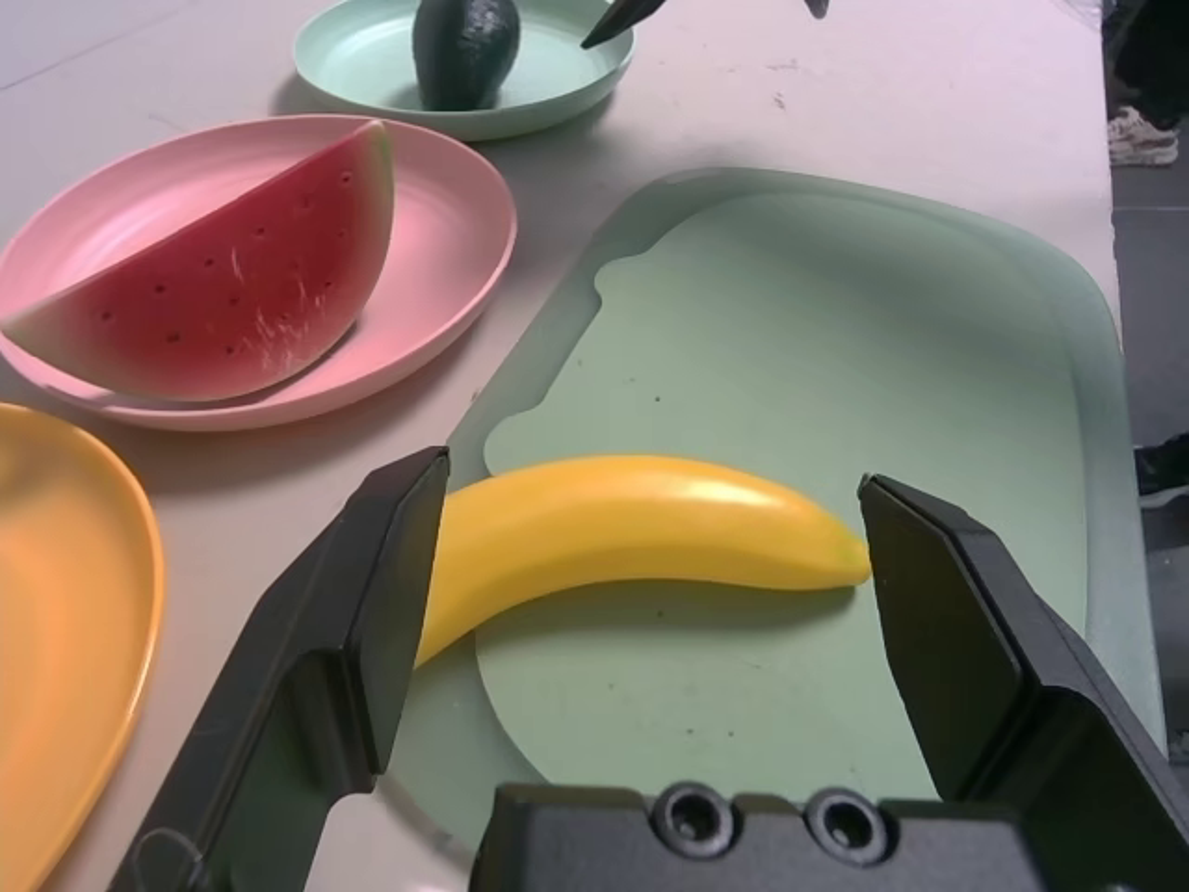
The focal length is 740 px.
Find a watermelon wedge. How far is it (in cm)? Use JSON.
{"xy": [229, 305], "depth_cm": 23.1}
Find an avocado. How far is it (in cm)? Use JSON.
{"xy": [465, 38], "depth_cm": 37.7}
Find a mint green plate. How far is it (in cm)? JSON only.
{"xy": [353, 54], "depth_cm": 44.2}
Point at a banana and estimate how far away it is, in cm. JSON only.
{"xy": [526, 534], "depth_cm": 19.4}
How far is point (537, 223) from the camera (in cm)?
34.2
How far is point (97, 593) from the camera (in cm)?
21.1
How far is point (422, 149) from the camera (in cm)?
34.2
